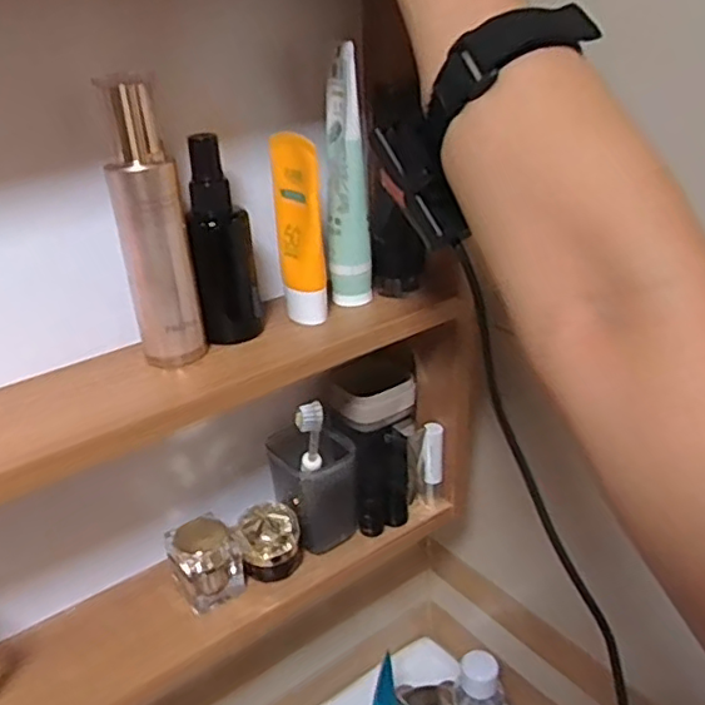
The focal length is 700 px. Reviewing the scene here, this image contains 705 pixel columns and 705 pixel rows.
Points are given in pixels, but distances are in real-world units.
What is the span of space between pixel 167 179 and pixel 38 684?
0.35 meters

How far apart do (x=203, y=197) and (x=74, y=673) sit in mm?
340

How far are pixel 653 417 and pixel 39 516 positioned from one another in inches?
17.60

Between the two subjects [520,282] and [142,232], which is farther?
[142,232]

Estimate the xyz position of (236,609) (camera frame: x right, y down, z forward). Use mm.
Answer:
(-91, 201, 533)

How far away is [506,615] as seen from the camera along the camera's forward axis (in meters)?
0.76

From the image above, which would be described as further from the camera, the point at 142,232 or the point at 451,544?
the point at 451,544

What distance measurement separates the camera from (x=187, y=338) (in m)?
0.45

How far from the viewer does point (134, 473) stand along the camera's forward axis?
21.42 inches

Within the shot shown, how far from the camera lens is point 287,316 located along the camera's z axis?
51.1cm

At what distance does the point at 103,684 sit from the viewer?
1.556ft

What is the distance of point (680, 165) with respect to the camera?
467 millimetres

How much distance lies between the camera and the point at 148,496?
0.55 meters

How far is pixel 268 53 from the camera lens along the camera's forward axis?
0.49 meters

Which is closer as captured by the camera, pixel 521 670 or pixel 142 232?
pixel 142 232

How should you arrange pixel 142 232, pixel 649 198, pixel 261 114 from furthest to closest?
pixel 261 114, pixel 142 232, pixel 649 198

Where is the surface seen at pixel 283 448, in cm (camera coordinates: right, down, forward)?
(-5.5, 7.6, 54.6)

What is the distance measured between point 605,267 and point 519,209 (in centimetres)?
4.1

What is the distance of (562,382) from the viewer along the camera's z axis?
275mm

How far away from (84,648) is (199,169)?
1.127 ft

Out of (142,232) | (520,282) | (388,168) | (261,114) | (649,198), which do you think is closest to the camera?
(649,198)

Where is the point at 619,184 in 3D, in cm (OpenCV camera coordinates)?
(9.8, -6.2, 26.6)

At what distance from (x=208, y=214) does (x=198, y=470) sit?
22.4 cm
